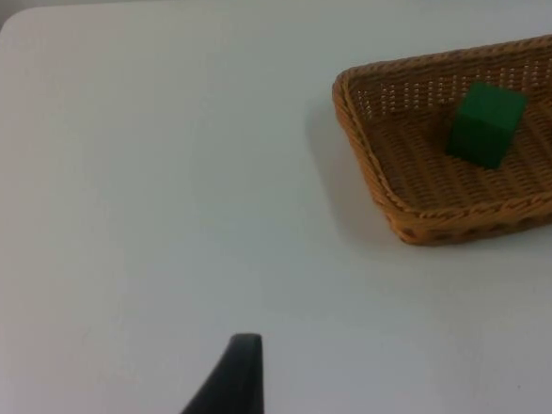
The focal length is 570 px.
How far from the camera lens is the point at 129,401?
0.40 meters

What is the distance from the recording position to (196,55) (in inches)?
26.12

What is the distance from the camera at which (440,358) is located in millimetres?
417

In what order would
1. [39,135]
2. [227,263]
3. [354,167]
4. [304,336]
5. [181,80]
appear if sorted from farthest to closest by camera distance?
[181,80], [39,135], [354,167], [227,263], [304,336]

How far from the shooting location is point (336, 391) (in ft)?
1.32

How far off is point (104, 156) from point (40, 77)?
0.512 feet

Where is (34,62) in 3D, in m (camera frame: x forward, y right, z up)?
(0.663, -0.274, 0.164)

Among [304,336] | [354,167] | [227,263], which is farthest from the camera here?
[354,167]

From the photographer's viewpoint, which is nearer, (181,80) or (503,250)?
(503,250)

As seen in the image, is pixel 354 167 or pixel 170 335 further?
pixel 354 167

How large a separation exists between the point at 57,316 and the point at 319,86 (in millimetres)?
350

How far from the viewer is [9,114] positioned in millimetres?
605

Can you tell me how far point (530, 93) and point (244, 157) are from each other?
0.953 feet

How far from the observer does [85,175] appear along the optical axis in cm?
54.6

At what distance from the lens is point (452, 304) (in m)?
0.45

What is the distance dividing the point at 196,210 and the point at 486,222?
243 mm

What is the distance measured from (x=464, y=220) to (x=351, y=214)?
0.11 metres

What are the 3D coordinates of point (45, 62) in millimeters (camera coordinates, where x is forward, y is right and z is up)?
(662, -261, 163)

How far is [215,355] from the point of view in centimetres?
42.4

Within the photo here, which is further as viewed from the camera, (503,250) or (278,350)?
(503,250)

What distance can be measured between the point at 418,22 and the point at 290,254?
37.1 cm

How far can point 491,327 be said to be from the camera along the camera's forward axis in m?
0.43

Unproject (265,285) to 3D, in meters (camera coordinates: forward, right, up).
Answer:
(0.461, -0.008, -0.063)
